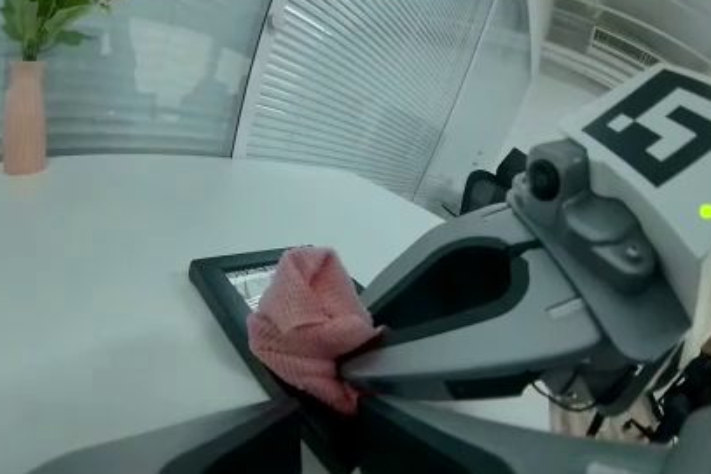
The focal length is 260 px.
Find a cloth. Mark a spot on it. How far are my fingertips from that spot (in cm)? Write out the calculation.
Where the fingertips would meet: at (337, 379), depth ≈ 11.0 cm
Cloth: at (308, 320), depth ≈ 11.2 cm
Forward = object depth − fingertip depth = 11.2 − 11.0 = 0.2 cm
Right of the fingertips ≈ -1.3 cm
Down from the fingertips ≈ -2.6 cm
Distance = √(forward² + right² + down²) = √(0.2² + (-1.3)² + (-2.6)²) = 2.9 cm
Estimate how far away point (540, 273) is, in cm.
10.0
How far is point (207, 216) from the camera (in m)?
0.26
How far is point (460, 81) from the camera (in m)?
1.04
